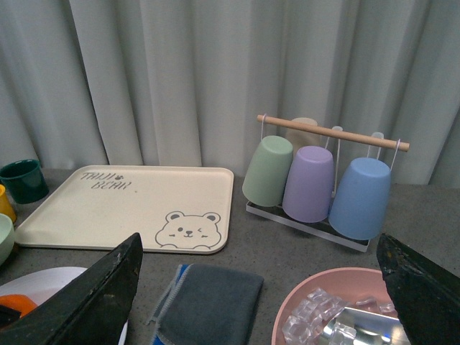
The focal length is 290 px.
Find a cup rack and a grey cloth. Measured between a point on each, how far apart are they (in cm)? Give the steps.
Cup rack: at (321, 229), depth ~ 50.7 cm
Grey cloth: at (206, 305), depth ~ 37.9 cm
Difference across the image ~ 20.8 cm
Depth difference = 50.7 - 37.9 = 12.8 cm
Straight-line distance = sqrt(difference across the image**2 + depth difference**2) = sqrt(20.8**2 + 12.8**2) = 24.4 cm
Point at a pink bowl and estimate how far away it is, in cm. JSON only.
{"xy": [350, 283], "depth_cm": 32.8}
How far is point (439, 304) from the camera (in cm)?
7.4
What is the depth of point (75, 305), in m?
0.07
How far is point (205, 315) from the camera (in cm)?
36.8
